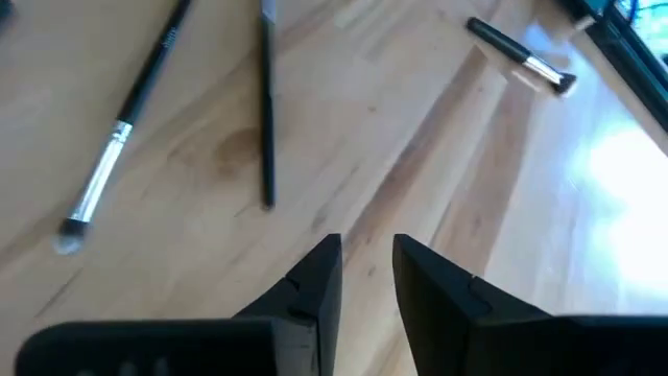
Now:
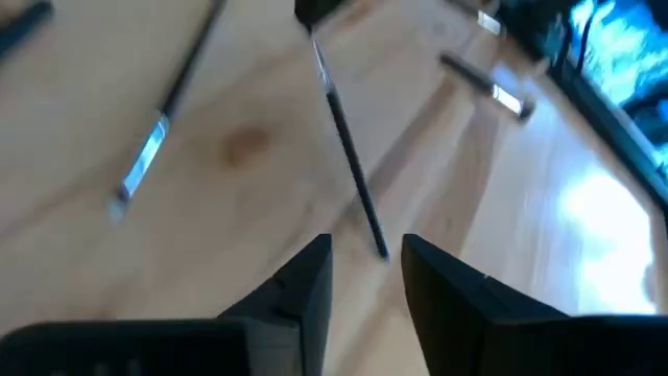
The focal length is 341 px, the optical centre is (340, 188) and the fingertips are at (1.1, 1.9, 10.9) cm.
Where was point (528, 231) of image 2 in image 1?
[565, 223]
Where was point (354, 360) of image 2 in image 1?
out of view
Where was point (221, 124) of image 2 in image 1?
[213, 130]
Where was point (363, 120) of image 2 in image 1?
[383, 108]
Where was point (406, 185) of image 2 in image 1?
[430, 180]
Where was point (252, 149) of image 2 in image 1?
[250, 157]
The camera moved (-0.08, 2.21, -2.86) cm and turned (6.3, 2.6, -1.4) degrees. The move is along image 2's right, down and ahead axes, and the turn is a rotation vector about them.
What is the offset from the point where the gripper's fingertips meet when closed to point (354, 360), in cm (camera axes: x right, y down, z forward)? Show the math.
Same point in image 1: out of view, so can't triangulate
Estimated depth ≈ 17.1 cm
Right of the camera = (x − centre x) × depth / focal length = (354 − 340) × 17.1 / 341 = 0.7 cm
Down from the camera = (y − centre y) × depth / focal length = (360 − 188) × 17.1 / 341 = 8.6 cm
Offset = (right, down, depth) − fingertips = (0.7, 8.6, 17.1) − (1.1, 1.9, 10.9) = (-0.4, 6.7, 6.2) cm
Is that point where the fingertips would close? no
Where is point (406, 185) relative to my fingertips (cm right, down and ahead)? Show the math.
Same point in image 1: (430, 180)
Lens distortion: small
With the camera's turn undone = (430, 180) rotated by (-6.3, -2.6, 1.4) degrees = (414, 219)
Parallax in y = 219 − 185 = 34 px
Pixels from centre = 219 − 188 = 31 px
Depth = (focal length × move down − pixels from centre × move ahead) / parallax = (341 × 2.21 − 31 × (-2.86)) / 34 = (753.61 − (-88.66)) / 34 = 842.27 / 34 = 24.8 cm
Right of the camera = (x − centre x) × depth / focal length = (406 − 340) × 24.8 / 341 = 4.8 cm
Down from the camera = (y − centre y) × depth / focal length = (185 − 188) × 24.8 / 341 = -0.2 cm
Offset = (right, down, depth) − fingertips = (4.8, -0.2, 24.8) − (1.1, 1.9, 10.9) = (3.7, -2.1, 13.9) cm
Is that point where the fingertips would close? no
